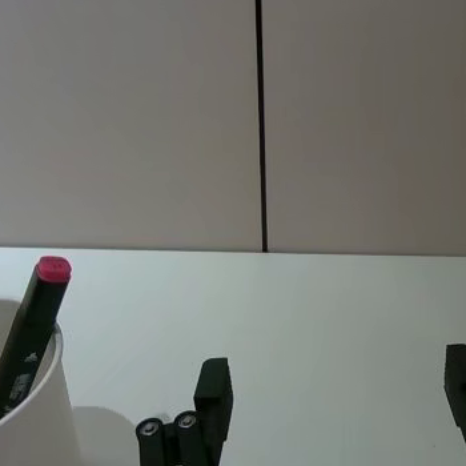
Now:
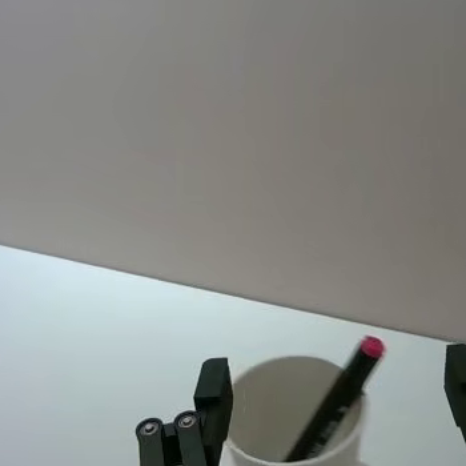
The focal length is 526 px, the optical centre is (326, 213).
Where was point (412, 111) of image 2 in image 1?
[166, 0]
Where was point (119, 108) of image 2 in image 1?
out of view
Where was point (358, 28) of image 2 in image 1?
out of view
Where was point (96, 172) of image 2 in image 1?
out of view
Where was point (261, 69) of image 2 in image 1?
out of view
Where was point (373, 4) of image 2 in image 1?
out of view
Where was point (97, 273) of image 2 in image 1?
out of view
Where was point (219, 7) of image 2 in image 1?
out of view
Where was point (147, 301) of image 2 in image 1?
out of view
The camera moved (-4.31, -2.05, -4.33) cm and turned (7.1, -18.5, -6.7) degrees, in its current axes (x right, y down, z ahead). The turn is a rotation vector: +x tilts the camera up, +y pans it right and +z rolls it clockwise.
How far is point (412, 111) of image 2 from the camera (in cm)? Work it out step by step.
In image 1: (166, 0)
Lens distortion: small
Without the rotation = (166, 0) rotated by (-7.1, 18.5, 6.7) degrees = (363, 73)
Disparity in x = 363 - 412 = -49 px
Pixels from centre = 363 - 326 = 37 px
Depth = (focal length * move right - pixels from centre * move ahead) / disparity = (526 * (-4.31) - 37 * (-4.33)) / (-49) = (-2267.06 - (-160.21)) / (-49) = -2106.85 / (-49) = 43.0 cm
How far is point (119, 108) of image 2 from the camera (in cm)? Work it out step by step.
In image 1: out of view, so can't triangulate
Estimated depth ≈ 52.0 cm
